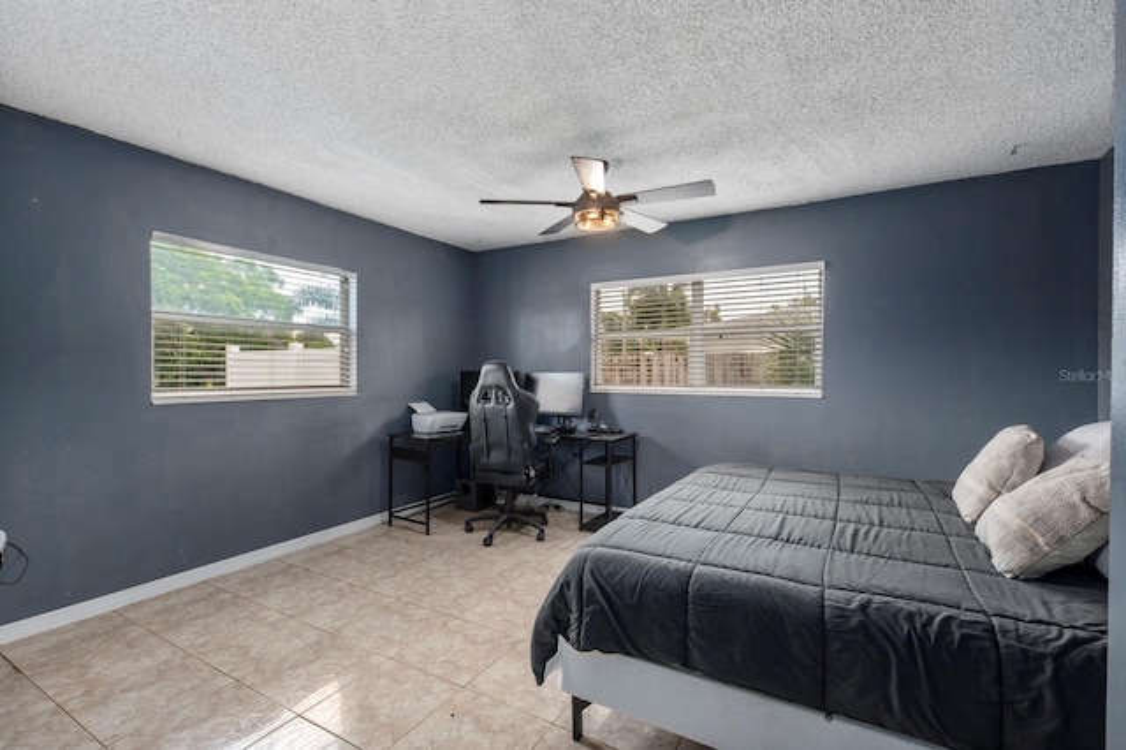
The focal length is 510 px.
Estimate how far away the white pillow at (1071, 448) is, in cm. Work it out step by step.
Opposite edges: (1045, 452), (1110, 442)
Physical size ≈ 25.4 cm
Size in the image = √((1110 − 1045)² + (452 − 442)²) = 66 px
Depth = focal length × physical size / size in the image = 510 × 25.4 / 66 = 196.3 cm
